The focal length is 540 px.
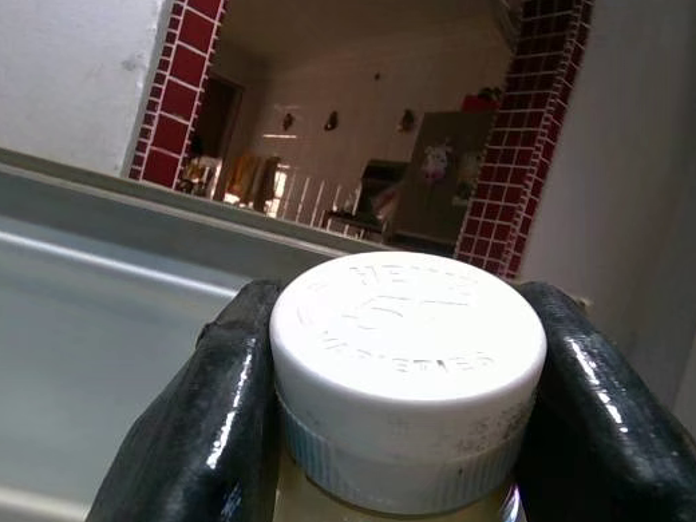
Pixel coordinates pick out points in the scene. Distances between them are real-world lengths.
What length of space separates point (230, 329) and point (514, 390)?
0.123 ft

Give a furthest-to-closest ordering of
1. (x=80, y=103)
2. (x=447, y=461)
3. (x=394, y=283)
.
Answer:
1. (x=80, y=103)
2. (x=394, y=283)
3. (x=447, y=461)

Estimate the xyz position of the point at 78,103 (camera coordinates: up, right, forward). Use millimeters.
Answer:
(227, -391, 794)

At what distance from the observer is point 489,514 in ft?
0.238

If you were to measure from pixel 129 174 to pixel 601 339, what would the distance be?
0.850 m

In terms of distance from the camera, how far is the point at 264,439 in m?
0.065

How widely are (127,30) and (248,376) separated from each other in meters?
0.880

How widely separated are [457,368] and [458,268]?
2.7cm

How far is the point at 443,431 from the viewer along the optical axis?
0.061 m

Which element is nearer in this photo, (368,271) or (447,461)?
(447,461)

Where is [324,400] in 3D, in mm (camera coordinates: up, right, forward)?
(-16, -3, 63)

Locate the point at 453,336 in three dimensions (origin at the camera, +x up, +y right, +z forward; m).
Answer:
(-0.010, 0.013, 0.070)

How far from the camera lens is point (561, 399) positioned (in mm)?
67

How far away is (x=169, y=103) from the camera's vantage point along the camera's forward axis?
83.6cm

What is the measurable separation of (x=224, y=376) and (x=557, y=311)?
0.047 meters

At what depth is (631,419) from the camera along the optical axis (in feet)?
0.197

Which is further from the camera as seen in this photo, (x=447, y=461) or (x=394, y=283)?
(x=394, y=283)

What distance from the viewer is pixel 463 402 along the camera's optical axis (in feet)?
0.197

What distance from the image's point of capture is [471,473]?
6.5 cm

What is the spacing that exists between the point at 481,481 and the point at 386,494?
12 mm

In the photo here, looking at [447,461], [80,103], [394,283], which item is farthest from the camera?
[80,103]

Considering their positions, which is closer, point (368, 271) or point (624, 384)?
point (624, 384)

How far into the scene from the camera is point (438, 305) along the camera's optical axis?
0.077 metres
